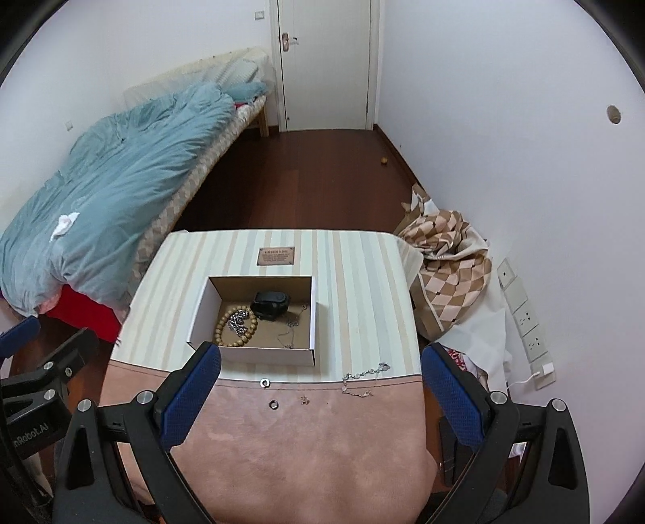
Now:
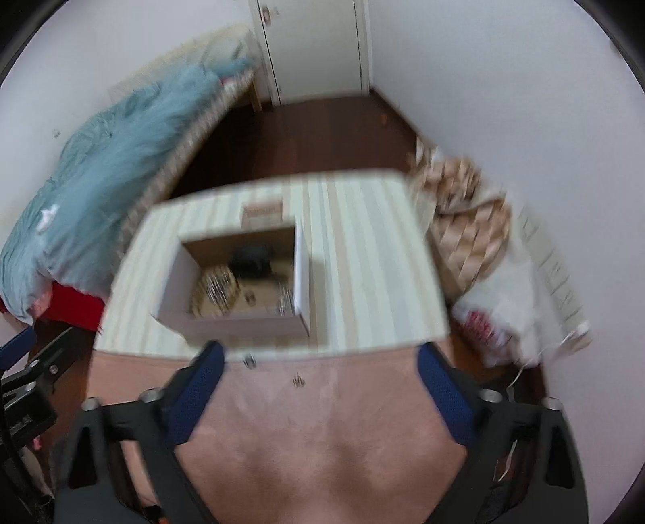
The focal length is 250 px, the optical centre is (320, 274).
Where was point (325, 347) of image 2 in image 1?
[326, 376]
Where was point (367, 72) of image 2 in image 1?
[372, 109]
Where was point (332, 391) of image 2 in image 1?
[330, 409]
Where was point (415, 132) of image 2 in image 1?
[412, 174]
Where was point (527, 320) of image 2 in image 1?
[498, 359]
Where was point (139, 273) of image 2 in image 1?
[159, 295]
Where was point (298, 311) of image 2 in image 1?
[311, 348]
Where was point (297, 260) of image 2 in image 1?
[312, 309]
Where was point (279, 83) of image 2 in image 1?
[288, 111]
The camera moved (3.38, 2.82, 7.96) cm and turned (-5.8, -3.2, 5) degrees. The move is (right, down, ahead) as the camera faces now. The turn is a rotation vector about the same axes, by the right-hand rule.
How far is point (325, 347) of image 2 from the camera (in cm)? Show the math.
Match in image 1: (326, 376)
Lens distortion: too large to triangulate
Depth by eye ≈ 27.8 cm
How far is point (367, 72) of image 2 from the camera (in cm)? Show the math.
Match in image 1: (372, 109)
Lens distortion: too large to triangulate
Depth by eye ≈ 170.7 cm
